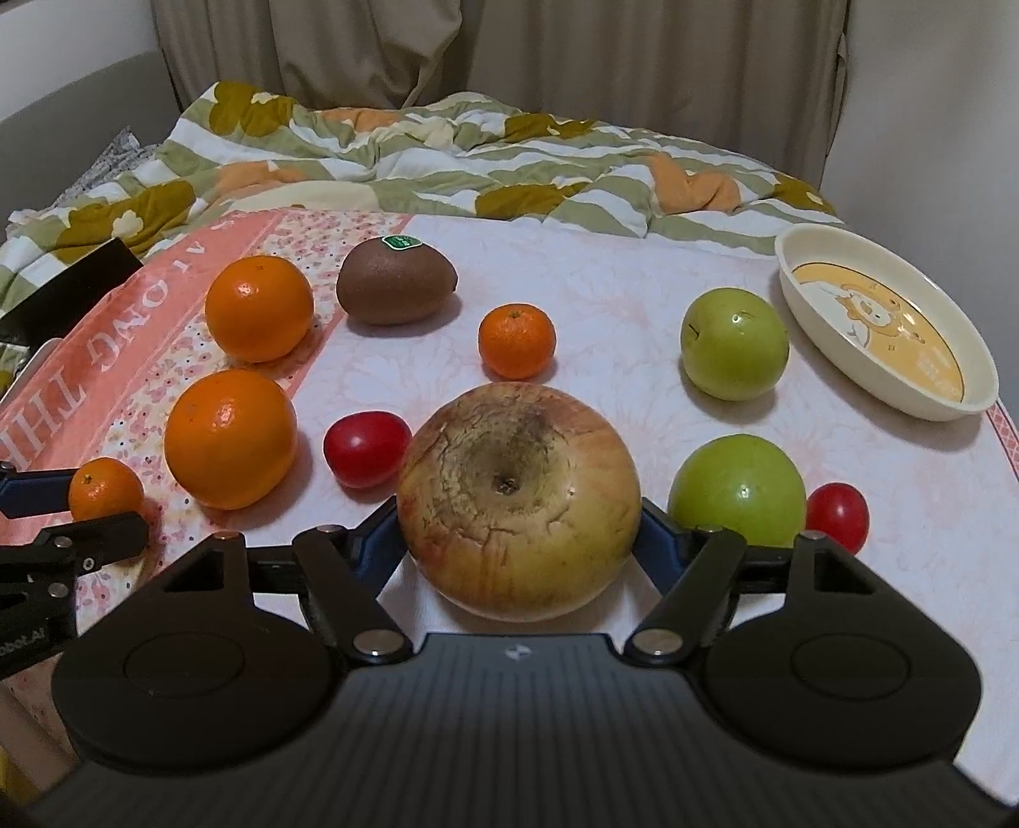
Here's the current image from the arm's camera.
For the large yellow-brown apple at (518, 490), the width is 6.8 cm.
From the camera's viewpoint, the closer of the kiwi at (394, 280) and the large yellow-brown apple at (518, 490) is the large yellow-brown apple.
